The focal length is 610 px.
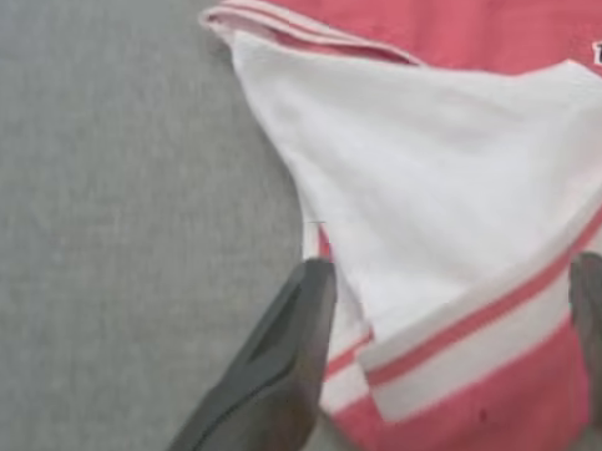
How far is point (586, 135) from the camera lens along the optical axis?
0.168 meters

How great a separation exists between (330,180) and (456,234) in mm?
40

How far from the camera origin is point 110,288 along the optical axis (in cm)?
16.0

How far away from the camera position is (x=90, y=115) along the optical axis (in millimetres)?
200

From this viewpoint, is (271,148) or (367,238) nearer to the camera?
(367,238)

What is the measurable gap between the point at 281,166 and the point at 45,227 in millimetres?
63

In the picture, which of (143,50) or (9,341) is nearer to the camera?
(9,341)

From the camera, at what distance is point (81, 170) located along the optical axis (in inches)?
7.26

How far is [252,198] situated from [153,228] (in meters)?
0.027

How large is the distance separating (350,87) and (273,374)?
0.380ft

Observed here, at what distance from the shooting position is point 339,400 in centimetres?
13.7

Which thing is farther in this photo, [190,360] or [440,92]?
[440,92]

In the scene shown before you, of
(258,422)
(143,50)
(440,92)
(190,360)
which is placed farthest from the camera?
(143,50)

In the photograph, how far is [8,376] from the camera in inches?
5.72

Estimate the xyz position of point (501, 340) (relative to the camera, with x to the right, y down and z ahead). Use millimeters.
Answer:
(42, 25, 125)

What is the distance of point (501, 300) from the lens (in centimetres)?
12.8

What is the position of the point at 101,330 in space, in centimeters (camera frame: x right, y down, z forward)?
(-4.4, 2.4, 15.3)

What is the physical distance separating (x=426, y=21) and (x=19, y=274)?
0.175 metres

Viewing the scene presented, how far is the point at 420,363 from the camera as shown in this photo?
0.411 feet

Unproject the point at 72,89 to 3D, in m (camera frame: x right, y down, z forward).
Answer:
(-0.068, -0.042, 0.208)

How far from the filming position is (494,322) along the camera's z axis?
4.97 inches

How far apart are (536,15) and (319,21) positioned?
10.4cm

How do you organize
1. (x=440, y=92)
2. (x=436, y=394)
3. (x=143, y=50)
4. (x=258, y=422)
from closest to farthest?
(x=258, y=422)
(x=436, y=394)
(x=440, y=92)
(x=143, y=50)
